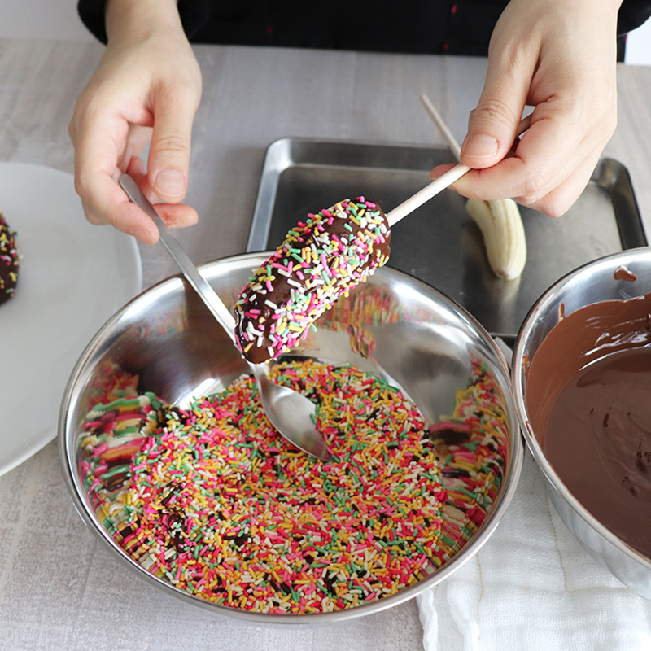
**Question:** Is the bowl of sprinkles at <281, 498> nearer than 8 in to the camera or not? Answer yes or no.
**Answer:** No.

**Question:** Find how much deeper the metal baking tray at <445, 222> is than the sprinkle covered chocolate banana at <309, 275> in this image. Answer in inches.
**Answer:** 7.4 in.

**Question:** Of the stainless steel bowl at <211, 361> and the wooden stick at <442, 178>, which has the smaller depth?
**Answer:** The wooden stick.

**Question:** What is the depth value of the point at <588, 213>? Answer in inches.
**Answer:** 24.0 in.

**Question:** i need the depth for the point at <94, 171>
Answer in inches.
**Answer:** 19.3 in.

